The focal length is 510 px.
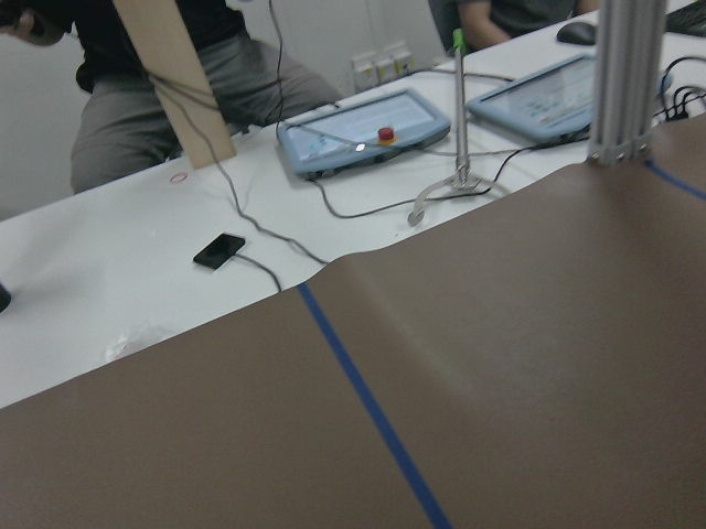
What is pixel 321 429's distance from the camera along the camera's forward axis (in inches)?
15.24

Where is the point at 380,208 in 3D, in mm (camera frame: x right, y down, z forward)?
(42, -89, 788)

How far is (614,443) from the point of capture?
33.5 centimetres

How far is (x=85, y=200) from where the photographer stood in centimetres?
101.9

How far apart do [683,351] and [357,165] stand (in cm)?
61.9

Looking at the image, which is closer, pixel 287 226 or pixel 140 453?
pixel 140 453

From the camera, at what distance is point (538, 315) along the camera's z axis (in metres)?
0.43

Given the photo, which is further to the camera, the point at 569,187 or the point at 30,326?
the point at 30,326

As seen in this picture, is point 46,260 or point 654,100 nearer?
point 654,100

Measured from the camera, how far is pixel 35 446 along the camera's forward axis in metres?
0.43

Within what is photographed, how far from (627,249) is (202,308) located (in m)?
0.51

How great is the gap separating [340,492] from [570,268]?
0.28 m

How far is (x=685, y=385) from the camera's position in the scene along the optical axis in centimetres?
35.6

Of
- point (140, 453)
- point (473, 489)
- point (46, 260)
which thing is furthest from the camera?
point (46, 260)

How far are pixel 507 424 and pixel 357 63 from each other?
7.522 feet

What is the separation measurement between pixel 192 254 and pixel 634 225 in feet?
1.99

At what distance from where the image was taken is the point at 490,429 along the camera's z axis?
0.36 m

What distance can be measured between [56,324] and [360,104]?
679 mm

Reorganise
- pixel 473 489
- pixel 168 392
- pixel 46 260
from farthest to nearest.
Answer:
pixel 46 260 → pixel 168 392 → pixel 473 489

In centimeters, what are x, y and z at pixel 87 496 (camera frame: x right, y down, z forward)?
(-19.9, 17.3, 38.3)

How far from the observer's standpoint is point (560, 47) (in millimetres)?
1153

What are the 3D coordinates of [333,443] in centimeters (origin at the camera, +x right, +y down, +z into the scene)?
(-1.4, 13.0, 37.5)

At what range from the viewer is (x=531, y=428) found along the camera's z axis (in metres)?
0.35
